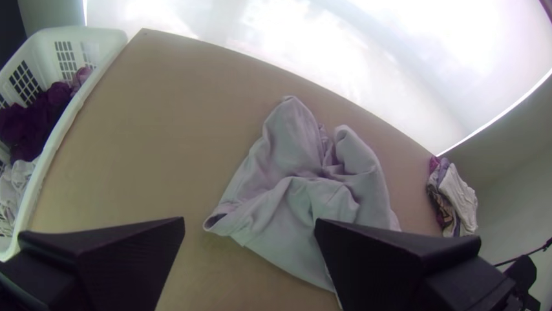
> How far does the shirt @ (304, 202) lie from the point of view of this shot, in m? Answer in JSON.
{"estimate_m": 0.353}
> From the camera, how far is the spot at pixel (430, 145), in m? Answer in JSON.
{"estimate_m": 1.034}
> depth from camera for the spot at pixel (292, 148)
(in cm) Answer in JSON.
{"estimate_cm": 42.6}
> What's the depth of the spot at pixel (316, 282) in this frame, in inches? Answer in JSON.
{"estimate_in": 13.4}
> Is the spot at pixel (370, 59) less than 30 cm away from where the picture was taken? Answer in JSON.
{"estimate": false}
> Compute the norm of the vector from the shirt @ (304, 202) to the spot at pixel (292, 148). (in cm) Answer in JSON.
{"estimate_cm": 11.6}
